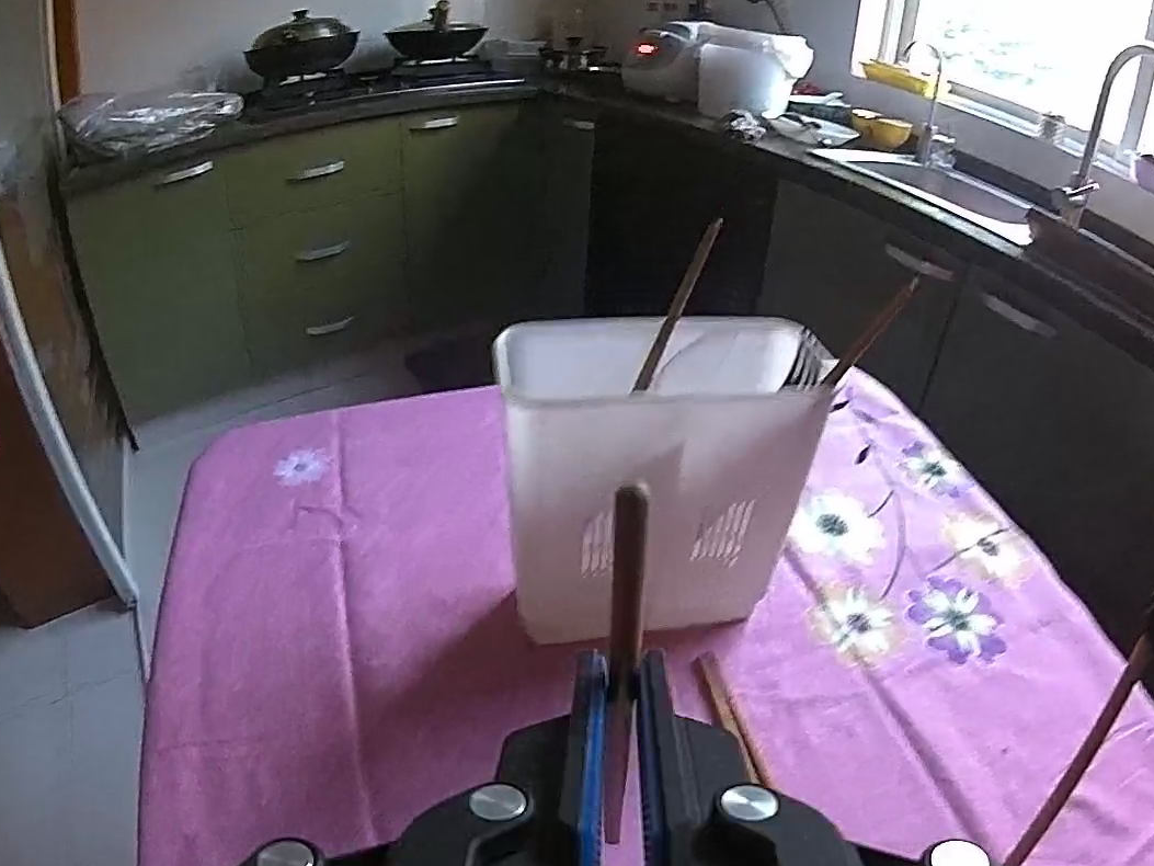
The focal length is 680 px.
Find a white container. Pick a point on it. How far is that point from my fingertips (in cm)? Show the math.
Where the fingertips would meet: pixel (615, 683), depth ~ 13.1 cm
White container: pixel (723, 448), depth ~ 28.4 cm
Ahead = object depth - fingertip depth = 28.4 - 13.1 = 15.3 cm
Right of the fingertips ~ 4.6 cm
Down from the fingertips ~ -6.0 cm
Total distance = sqrt(ahead**2 + right**2 + down**2) = sqrt(15.3**2 + 4.6**2 + (-6.0)**2) = 17.1 cm
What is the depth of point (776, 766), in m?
0.312
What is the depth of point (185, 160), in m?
1.196
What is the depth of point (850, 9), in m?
1.300
